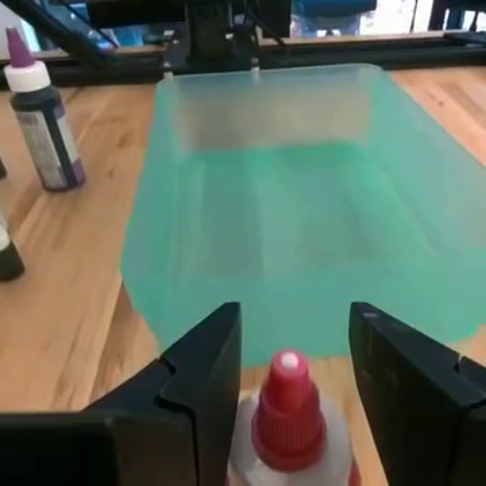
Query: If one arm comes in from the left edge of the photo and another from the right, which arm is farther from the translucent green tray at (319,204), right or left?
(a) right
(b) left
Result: b
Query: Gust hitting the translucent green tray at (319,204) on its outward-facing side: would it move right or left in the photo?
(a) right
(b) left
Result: b
